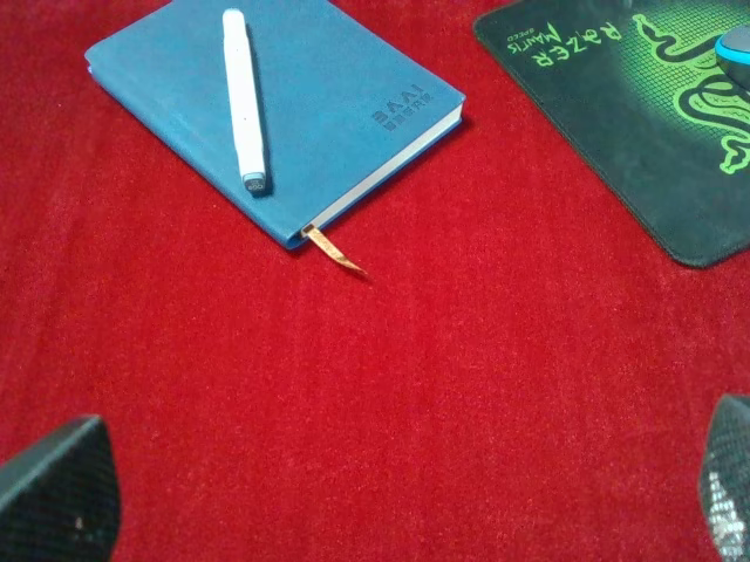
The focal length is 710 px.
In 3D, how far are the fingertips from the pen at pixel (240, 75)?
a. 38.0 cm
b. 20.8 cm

a

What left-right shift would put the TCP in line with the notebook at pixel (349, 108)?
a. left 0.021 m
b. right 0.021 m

a

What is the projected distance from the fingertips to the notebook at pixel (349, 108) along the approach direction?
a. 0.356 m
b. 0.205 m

a

